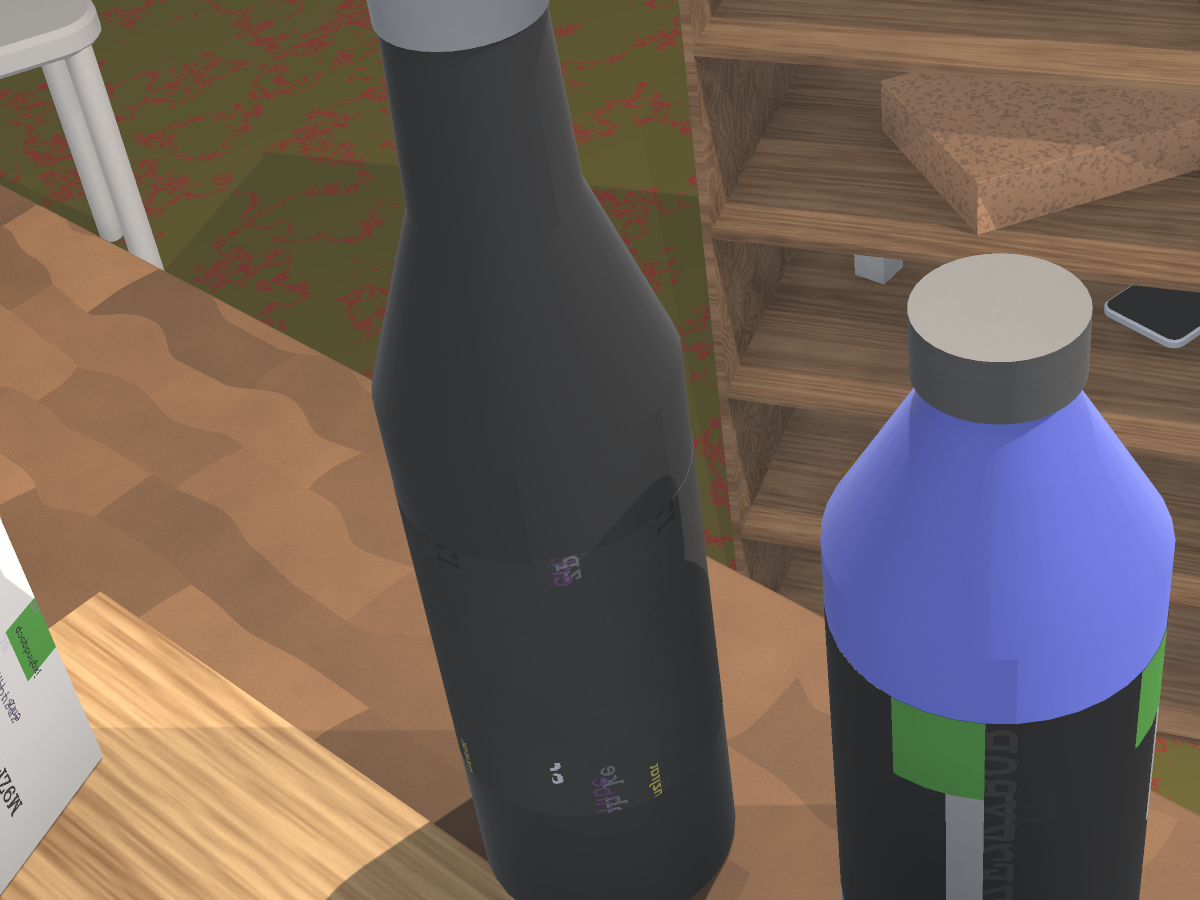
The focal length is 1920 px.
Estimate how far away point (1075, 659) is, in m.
0.329
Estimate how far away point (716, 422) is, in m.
1.959
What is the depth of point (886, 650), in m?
0.339
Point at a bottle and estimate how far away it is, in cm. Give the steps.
Position in the image: (995, 610)
Edges: (823, 576), (1171, 576)
Size in pixels = 1171 − 823 = 348 px
Actual size ≈ 6.1 cm
Distance = focal length × actual size / size in pixels = 1920 × 6.1 / 348 = 33.7 cm
